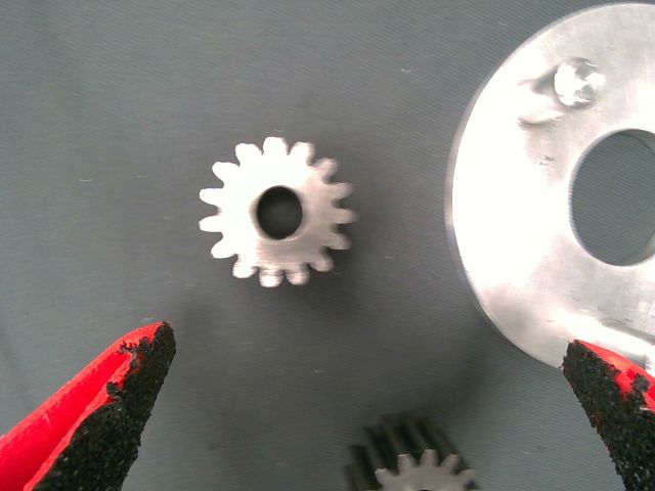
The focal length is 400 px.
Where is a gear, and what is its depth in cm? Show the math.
Position in the image: (276, 168)
Edge pixels: (277, 137), (277, 284)
Size in the image = 284 - 137 = 147 px
True size ~ 4.2 cm
Distance from the camera = focal length * true size / size in the image = 400 * 4.2 / 147 = 11.4 cm
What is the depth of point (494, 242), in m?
0.14
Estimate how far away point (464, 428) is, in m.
0.15
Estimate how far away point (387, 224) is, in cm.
14.0
